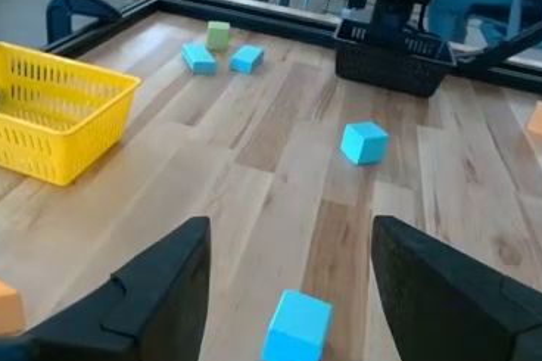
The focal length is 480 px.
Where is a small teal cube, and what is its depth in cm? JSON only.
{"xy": [296, 338], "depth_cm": 24.9}
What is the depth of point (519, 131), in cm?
58.7
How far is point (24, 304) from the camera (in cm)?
27.7
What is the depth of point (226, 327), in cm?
28.2
